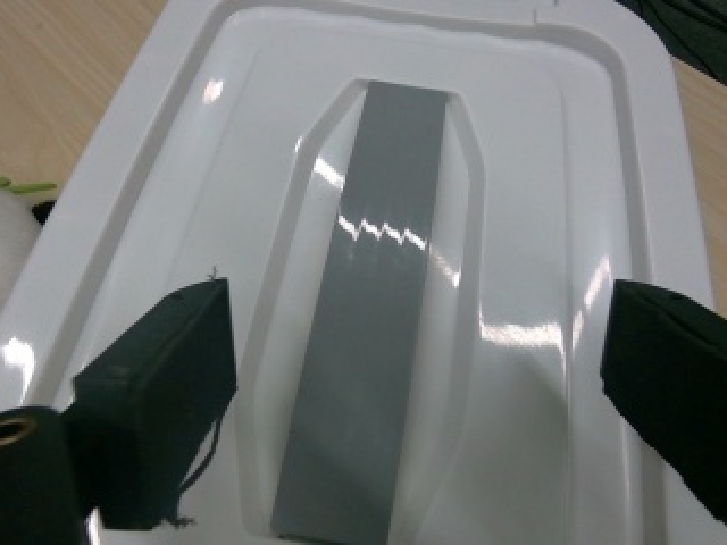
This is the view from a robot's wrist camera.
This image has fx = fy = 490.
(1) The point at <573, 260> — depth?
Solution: Depth: 0.136 m.
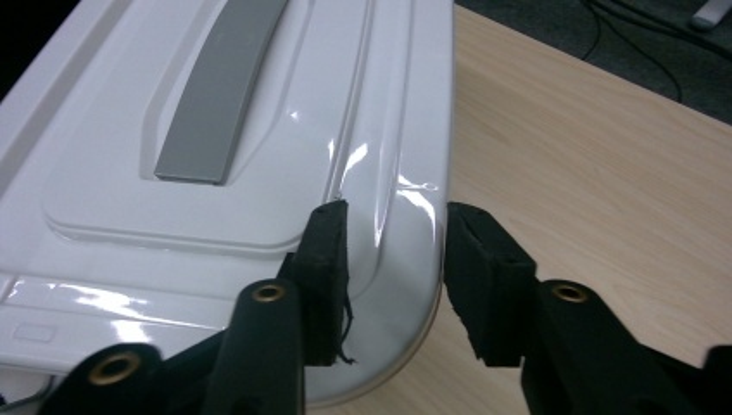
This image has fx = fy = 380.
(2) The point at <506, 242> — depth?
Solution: Depth: 0.080 m.
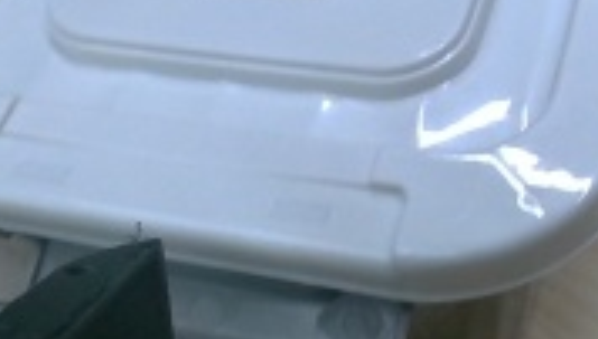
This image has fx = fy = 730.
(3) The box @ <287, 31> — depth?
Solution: Depth: 0.157 m.
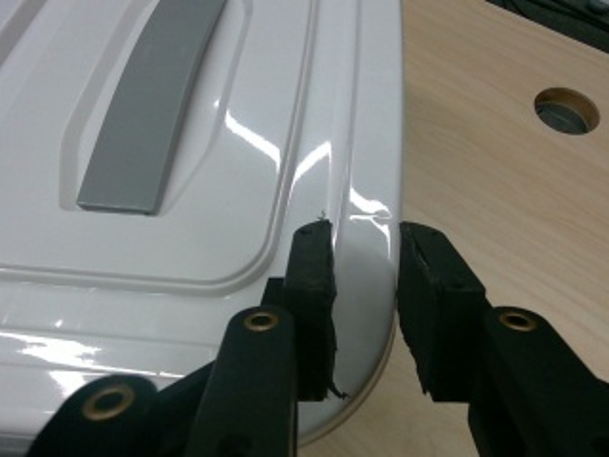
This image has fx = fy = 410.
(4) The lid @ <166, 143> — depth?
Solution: Depth: 0.126 m.
